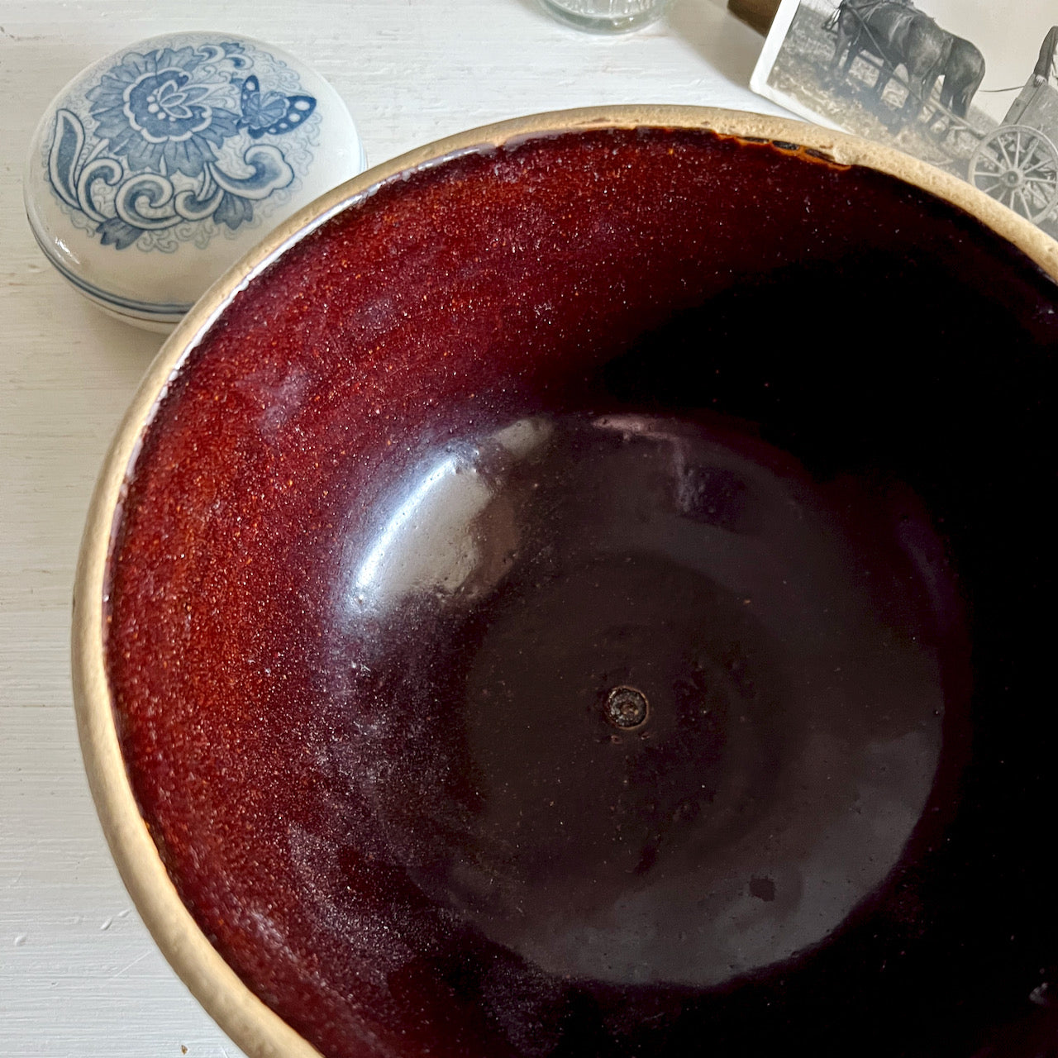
the blue and white porcelain lid @ [180, 166] z distance from camera: 38.6 centimetres
depth to point [919, 561]: 39.7 centimetres
farthest of point [491, 238] and point [6, 150]: Point [6, 150]
